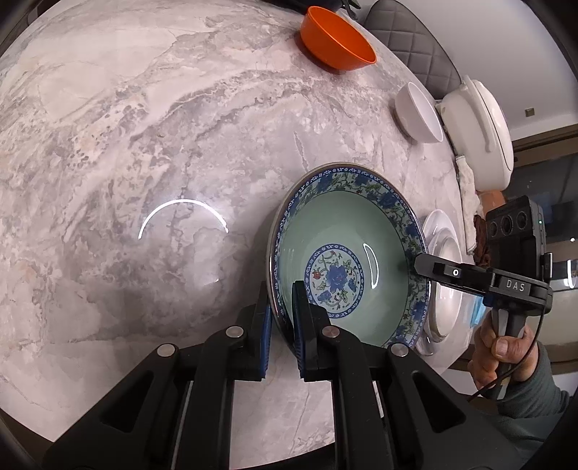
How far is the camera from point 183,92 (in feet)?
0.44

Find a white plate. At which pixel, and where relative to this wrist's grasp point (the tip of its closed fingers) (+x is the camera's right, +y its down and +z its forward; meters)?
(445, 306), offset (0.237, 0.070, 0.117)

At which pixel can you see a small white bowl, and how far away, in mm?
[419, 112], 236 mm

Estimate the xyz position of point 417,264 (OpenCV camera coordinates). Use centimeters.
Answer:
(11.2, 2.5, 15.8)

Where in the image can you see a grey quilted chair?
(408, 40)

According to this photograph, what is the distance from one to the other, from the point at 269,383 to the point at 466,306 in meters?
0.58

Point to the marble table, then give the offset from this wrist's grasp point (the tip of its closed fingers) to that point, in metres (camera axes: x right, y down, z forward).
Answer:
[145,145], offset (-0.091, -0.094, -0.011)

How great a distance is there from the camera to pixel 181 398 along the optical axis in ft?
0.18

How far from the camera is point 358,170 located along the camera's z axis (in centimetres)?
14.9

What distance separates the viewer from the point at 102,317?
0.10 metres

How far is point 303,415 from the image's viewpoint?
0.16 m

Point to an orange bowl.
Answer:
(336, 40)

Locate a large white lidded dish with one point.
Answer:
(481, 134)

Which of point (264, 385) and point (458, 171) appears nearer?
point (264, 385)

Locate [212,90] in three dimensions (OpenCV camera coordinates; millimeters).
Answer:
(-56, -116, 147)

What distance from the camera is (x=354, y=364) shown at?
2.30 inches

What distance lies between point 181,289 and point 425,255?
0.18 meters

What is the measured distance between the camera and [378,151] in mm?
244

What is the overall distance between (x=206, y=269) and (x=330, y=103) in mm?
210

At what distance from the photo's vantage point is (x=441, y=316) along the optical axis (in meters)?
0.23

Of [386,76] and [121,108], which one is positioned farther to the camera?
[386,76]

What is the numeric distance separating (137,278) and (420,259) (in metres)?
0.21

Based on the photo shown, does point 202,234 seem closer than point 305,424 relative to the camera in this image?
Yes
